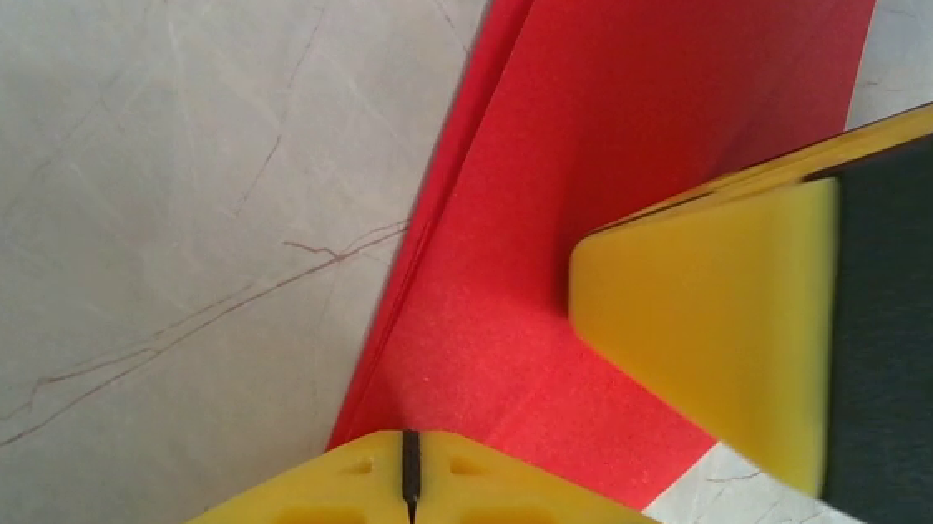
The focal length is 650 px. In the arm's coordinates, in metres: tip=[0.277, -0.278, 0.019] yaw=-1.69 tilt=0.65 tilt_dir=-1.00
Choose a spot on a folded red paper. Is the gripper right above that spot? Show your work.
Folded red paper: pixel (616, 88)
Spot straight below the gripper: (401, 461)
Gap right in the picture ≈ 0.040 m
Gap up in the picture ≈ 0.056 m
Picture right, in the arm's axes = (cos(yaw), sin(yaw)) = (cos(-1.69), sin(-1.69)) = (-0.119, -0.993)
Picture up, in the arm's axes = (-sin(yaw), cos(yaw)) = (0.993, -0.119)
Move = gap right × picture right + gap up × picture up = 0.040 × (-0.119, -0.993) + 0.056 × (0.993, -0.119) = (0.051, -0.046) m
Target = tip + move = (0.277, -0.278) + (0.051, -0.046) = (0.328, -0.324) m
Distance to move = √(0.051² + (-0.046)²) = 0.069 m
Lined up (within 0.02 m)? 0.069 ≥ 0.02, so no
